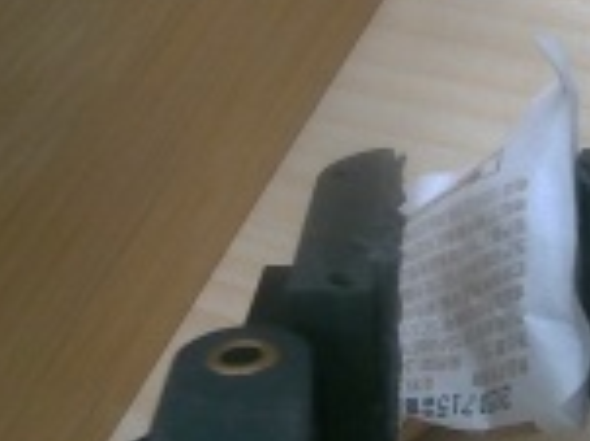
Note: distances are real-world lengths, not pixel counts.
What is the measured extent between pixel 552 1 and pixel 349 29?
0.138 ft

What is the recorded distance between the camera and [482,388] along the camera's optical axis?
90 millimetres

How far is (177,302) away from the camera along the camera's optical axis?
151mm

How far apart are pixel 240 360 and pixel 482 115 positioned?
0.324 ft

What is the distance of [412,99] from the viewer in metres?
0.16

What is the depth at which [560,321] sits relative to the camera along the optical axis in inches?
3.33

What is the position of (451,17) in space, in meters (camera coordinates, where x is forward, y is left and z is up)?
(0.172, -0.033, 0.042)

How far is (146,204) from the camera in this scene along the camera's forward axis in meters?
0.14

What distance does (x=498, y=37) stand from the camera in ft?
0.55

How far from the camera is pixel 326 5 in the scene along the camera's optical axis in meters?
0.16

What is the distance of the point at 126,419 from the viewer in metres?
0.15

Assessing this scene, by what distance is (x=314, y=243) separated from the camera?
0.271 ft

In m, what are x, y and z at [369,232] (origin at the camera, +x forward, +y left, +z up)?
(0.084, -0.008, -0.001)

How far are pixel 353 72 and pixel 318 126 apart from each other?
0.01 m

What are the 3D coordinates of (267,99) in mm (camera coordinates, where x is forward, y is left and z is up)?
(153, 4, 22)

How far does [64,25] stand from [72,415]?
0.06 m
